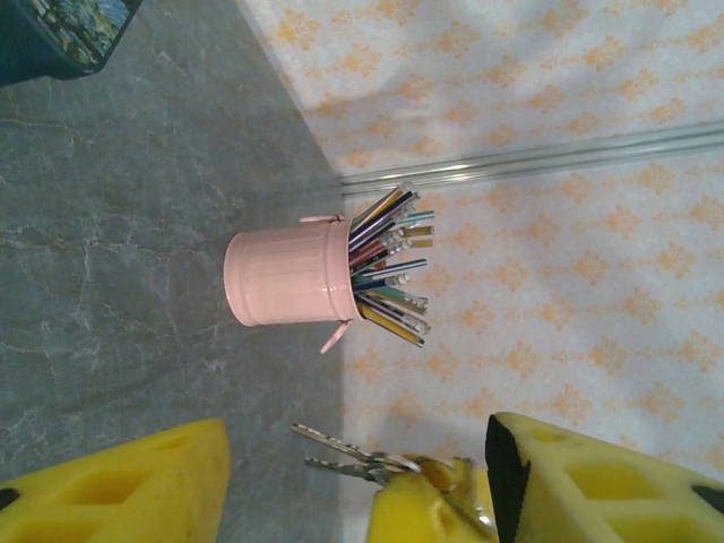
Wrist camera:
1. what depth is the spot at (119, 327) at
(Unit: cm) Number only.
27.0
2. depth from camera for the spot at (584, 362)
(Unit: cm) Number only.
67.5
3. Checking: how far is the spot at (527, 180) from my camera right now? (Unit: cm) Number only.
78.7
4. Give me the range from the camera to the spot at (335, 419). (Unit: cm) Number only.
66.3
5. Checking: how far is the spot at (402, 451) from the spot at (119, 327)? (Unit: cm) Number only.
54.1
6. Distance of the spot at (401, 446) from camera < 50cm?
No
